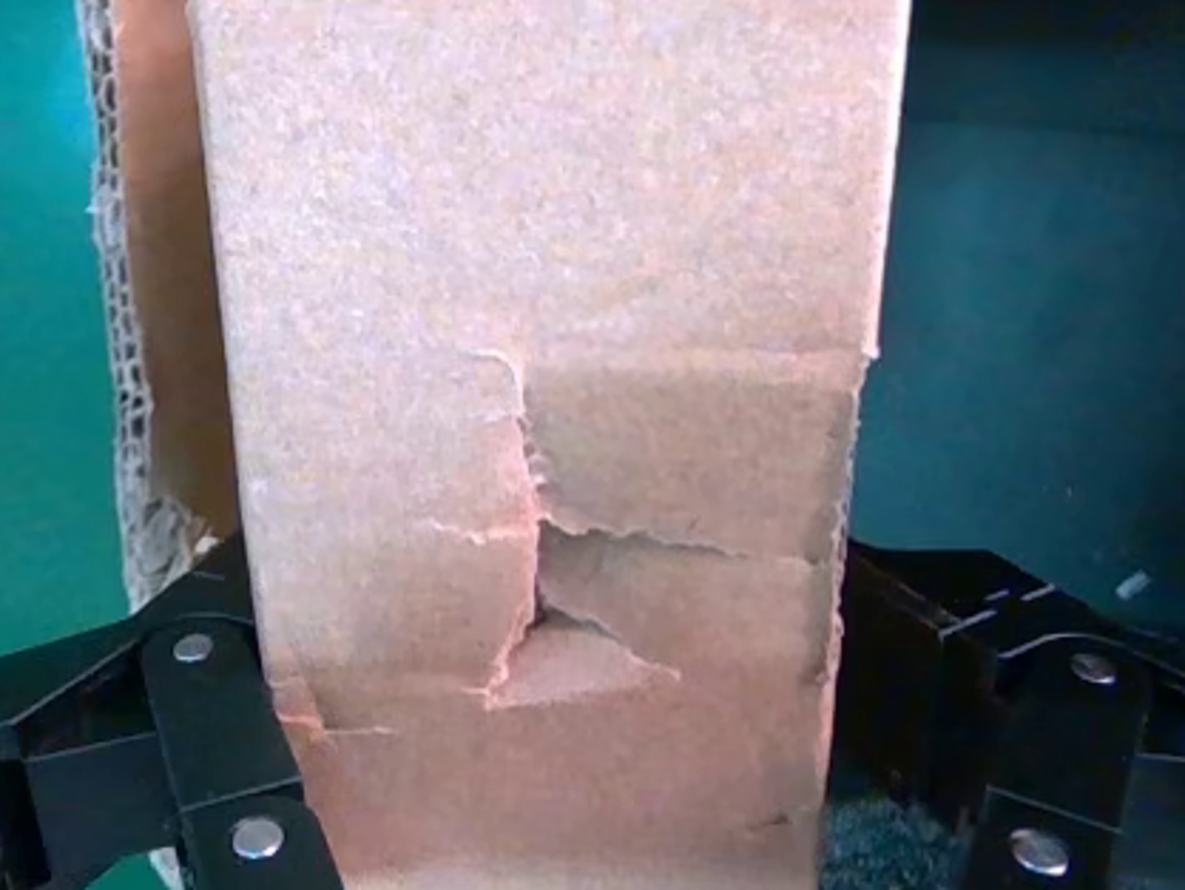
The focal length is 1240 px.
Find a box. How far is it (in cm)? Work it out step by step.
Pixel: (549, 325)
Opposite edges: (247, 525), (852, 466)
Span in pixels = √((852 − 247)² + (525 − 466)²) = 608 px
True span ≈ 5.6 cm
Depth = focal length × true span ÷ span in pixels = 1240 × 5.6 ÷ 608 = 11.4 cm
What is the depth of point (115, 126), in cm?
16.1
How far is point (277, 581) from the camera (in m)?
0.12
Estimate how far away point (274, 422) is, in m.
0.11
